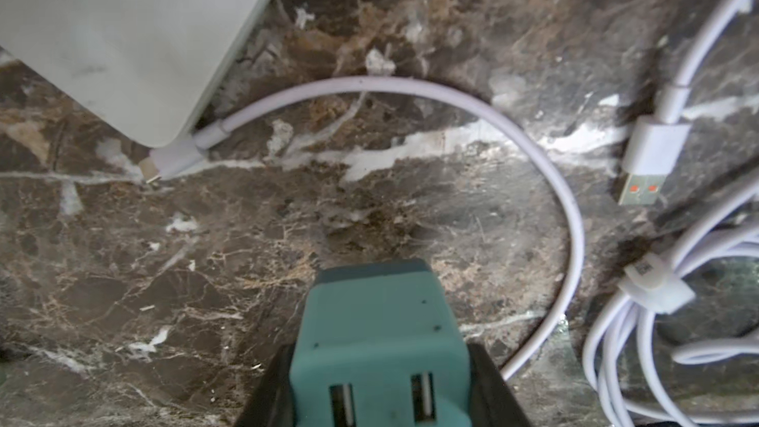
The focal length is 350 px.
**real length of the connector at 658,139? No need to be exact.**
3 cm.

